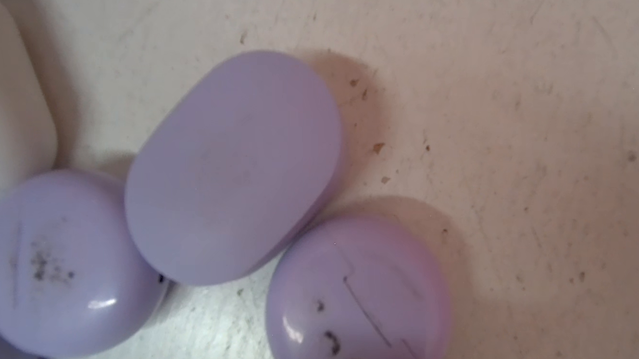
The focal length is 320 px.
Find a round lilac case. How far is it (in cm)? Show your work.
Location: (237, 167)
Opposite edges: (171, 112), (299, 228)
Apparent size = sqrt((299 - 171)^2 + (228 - 112)^2) = 173 px
Physical size ≈ 4.4 cm
Depth = focal length * physical size / apparent size = 320 * 4.4 / 173 = 8.1 cm
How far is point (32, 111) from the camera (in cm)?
9.2
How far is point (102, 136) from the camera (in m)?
0.101
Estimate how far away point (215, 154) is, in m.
0.081
